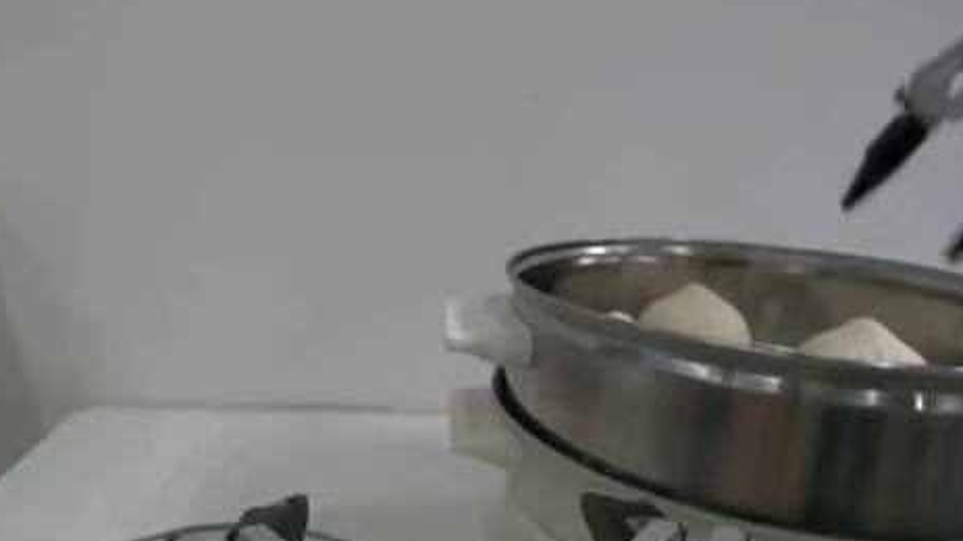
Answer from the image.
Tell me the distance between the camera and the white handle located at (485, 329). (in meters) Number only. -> 0.366
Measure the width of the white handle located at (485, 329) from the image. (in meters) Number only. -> 0.044
